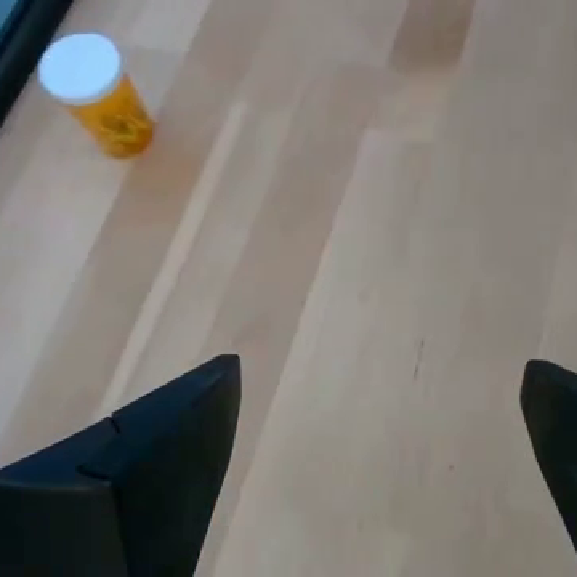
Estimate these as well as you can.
For the white cap at <80, 63>, give the up-or-down offset from the gripper's boresight in the wrist image. (in inches) Digits only. Positive means up.
+3
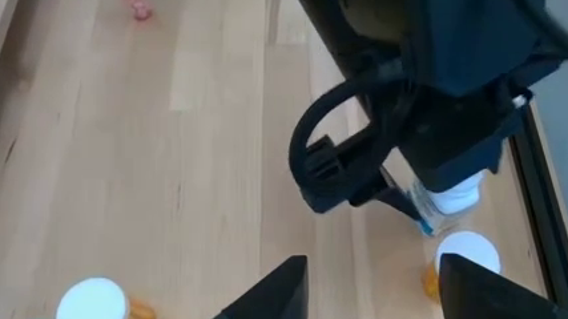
For the white round bottle cap at <93, 307>, give the up-or-down offset from the gripper's boresight in the wrist image. (in inches) Digits only. Use signs: + is up.
-4
